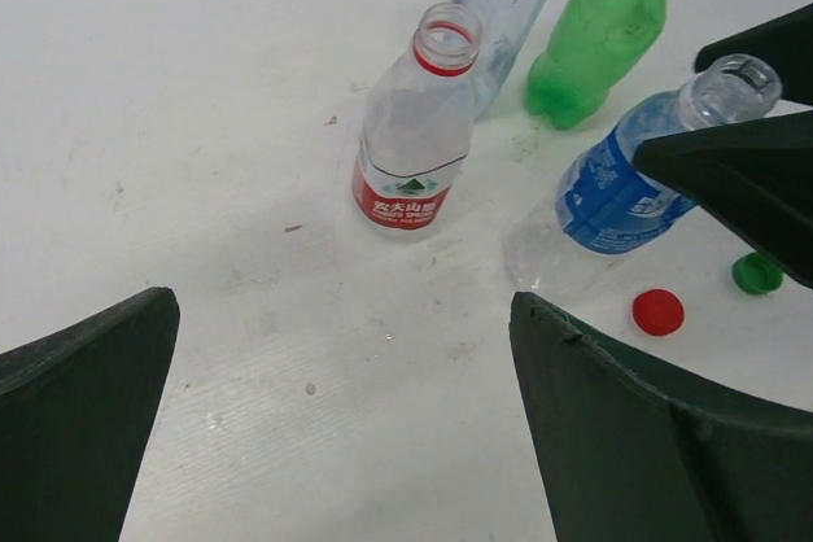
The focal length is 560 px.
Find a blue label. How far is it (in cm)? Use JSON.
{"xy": [613, 212], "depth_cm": 26.9}
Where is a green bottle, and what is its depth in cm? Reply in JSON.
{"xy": [610, 23], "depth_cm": 34.5}
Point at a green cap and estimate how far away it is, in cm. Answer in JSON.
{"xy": [759, 276], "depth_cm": 40.3}
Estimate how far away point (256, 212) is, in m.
0.395
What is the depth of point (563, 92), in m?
0.406
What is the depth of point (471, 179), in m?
0.421
